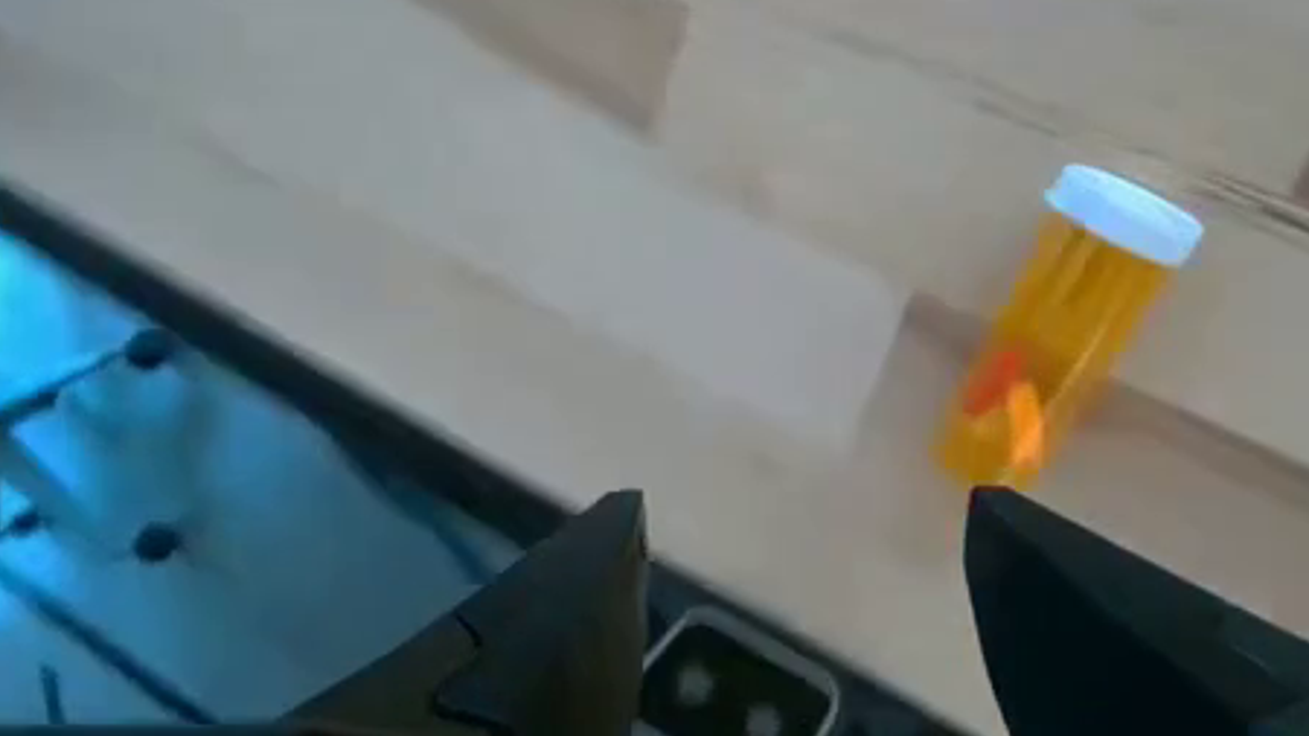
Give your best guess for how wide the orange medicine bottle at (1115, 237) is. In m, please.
About 0.024 m.
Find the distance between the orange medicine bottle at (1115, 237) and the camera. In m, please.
The camera is 0.171 m from the orange medicine bottle at (1115, 237).
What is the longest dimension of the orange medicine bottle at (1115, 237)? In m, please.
0.068 m or so.
